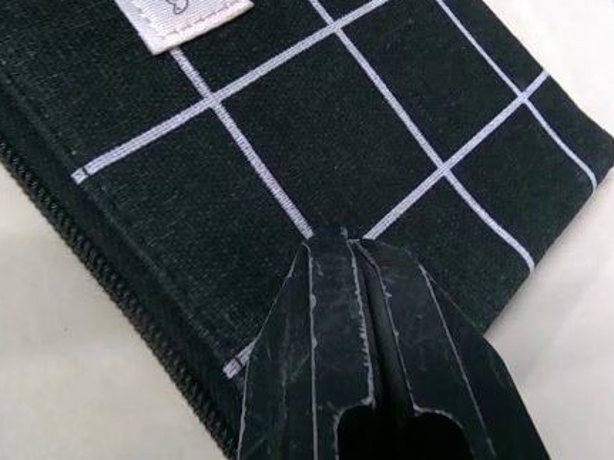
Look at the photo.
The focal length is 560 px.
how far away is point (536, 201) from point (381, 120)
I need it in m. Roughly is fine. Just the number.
0.05

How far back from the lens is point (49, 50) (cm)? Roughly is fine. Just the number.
10

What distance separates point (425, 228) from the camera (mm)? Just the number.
120

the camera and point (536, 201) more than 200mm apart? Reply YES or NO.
NO.

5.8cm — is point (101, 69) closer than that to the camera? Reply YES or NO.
NO.

